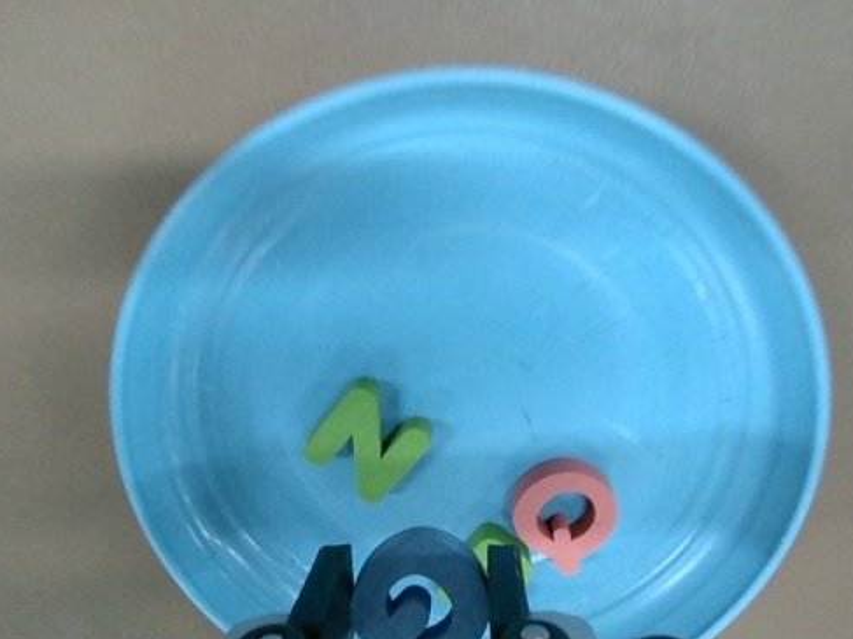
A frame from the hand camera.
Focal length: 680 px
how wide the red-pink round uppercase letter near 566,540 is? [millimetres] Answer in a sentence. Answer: The red-pink round uppercase letter near 566,540 is approximately 34mm in width.
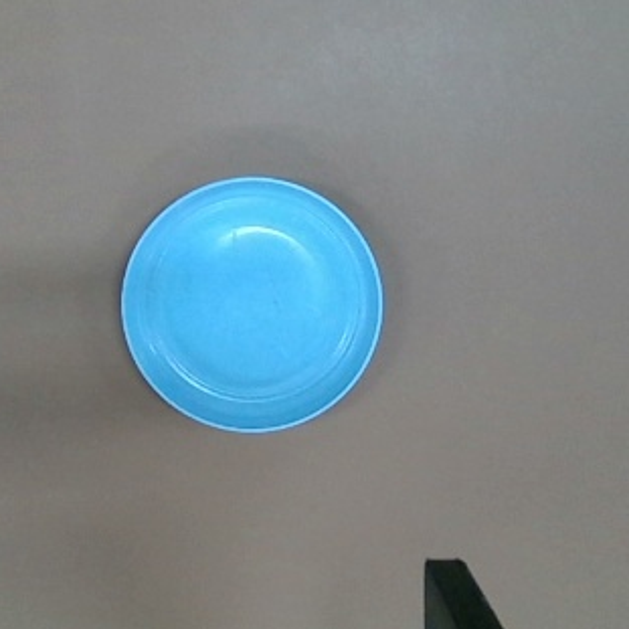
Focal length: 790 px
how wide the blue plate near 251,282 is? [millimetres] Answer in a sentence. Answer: The blue plate near 251,282 is approximately 197mm in width.
